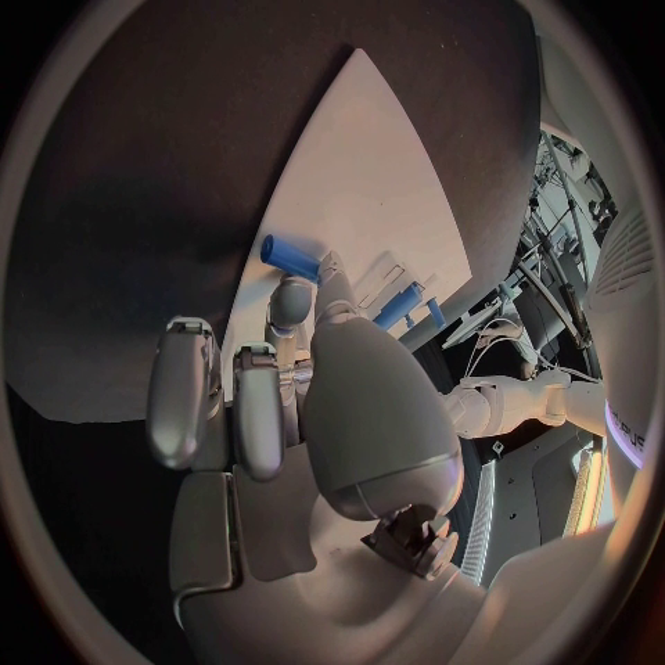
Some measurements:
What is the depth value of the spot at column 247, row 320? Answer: 15 cm.
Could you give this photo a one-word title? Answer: Robotics
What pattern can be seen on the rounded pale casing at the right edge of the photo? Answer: It has a row of parallel slots, like a vent.
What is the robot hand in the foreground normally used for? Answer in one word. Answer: Grasping
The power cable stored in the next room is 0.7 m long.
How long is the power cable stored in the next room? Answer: 0.7 m
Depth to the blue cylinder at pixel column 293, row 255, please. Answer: 11 cm.
